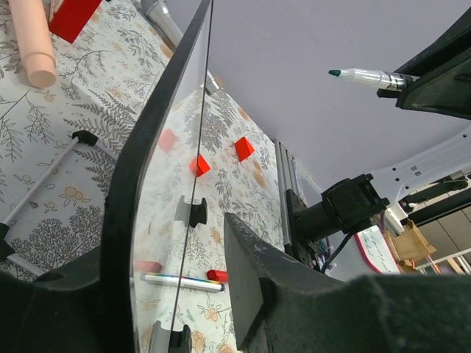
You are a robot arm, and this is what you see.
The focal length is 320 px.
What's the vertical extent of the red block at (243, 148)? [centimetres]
Roughly 2.2 cm.

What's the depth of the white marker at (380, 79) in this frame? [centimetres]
Roughly 18.6 cm.

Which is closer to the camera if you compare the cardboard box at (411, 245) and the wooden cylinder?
The wooden cylinder.

